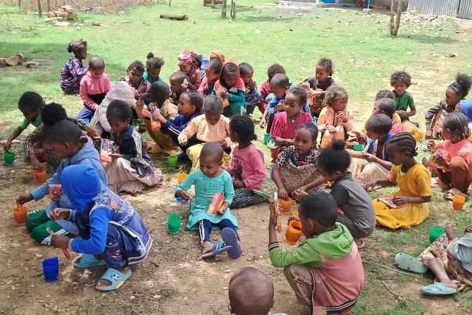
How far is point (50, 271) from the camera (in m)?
3.936
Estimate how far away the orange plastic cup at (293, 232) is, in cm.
435.5
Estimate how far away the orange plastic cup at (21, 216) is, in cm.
484.0
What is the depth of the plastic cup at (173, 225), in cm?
486.3
